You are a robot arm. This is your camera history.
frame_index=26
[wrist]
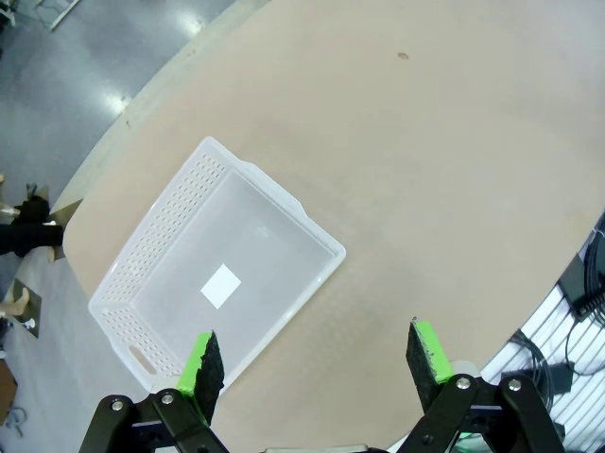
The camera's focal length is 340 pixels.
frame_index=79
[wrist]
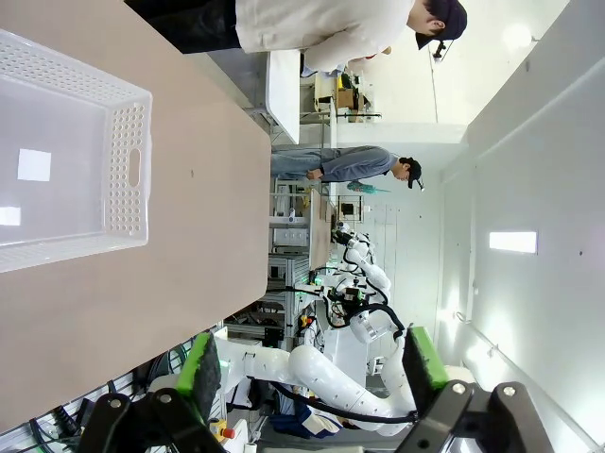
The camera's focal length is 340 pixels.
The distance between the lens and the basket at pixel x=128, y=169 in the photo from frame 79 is 0.44 m.
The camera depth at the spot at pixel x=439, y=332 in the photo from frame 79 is 4.42 m.
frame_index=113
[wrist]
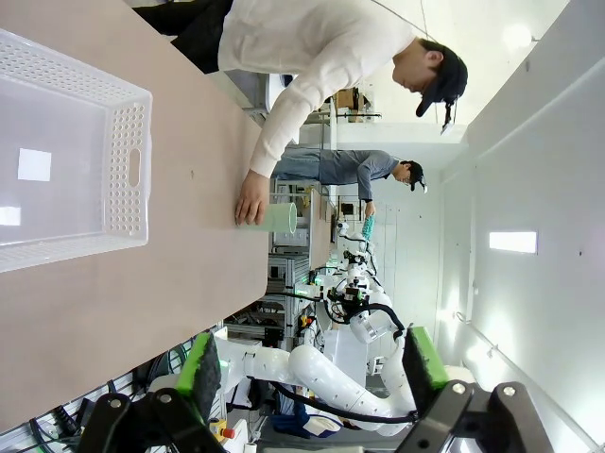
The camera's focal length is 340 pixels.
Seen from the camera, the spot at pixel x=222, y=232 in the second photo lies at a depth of 0.83 m.
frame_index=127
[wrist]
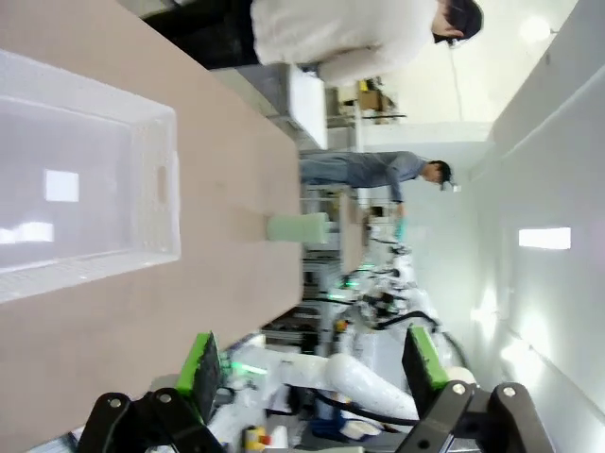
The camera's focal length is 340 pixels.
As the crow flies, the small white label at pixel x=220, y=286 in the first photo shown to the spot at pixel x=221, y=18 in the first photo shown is 1.62 m.
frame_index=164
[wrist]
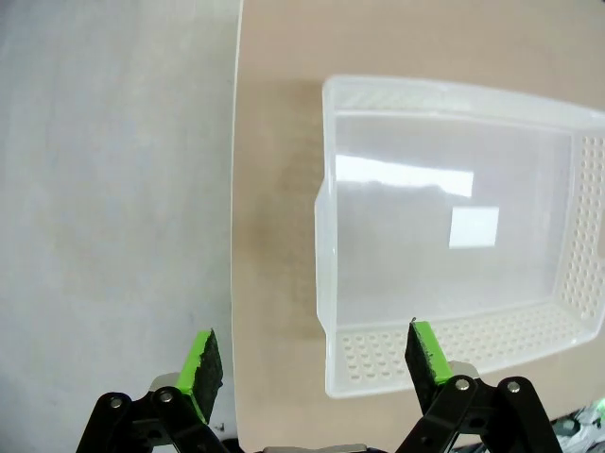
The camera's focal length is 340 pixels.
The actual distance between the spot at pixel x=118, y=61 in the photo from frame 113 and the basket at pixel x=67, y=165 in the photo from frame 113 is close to 0.19 m.
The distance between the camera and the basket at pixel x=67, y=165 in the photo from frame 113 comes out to 0.36 m.
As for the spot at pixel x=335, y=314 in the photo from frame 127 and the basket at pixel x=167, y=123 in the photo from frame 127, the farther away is the spot at pixel x=335, y=314 in the photo from frame 127.
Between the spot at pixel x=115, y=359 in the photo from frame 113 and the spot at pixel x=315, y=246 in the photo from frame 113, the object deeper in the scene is the spot at pixel x=315, y=246 in the photo from frame 113.
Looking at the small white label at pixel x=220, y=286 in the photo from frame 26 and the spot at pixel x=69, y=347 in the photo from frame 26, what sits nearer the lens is the small white label at pixel x=220, y=286 in the photo from frame 26.
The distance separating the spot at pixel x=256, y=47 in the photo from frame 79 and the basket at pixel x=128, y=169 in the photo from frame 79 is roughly 0.77 m.
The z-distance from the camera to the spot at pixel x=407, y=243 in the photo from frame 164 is 0.28 m.
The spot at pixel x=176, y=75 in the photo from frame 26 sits 1.51 m from the camera.
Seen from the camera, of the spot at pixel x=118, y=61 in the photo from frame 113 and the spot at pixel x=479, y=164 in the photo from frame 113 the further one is the spot at pixel x=479, y=164 in the photo from frame 113.
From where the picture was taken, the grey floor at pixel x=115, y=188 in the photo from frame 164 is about 1.10 m away.
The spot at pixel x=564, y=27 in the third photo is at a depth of 1.63 m.
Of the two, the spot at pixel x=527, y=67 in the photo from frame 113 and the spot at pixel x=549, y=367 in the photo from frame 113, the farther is the spot at pixel x=527, y=67 in the photo from frame 113.
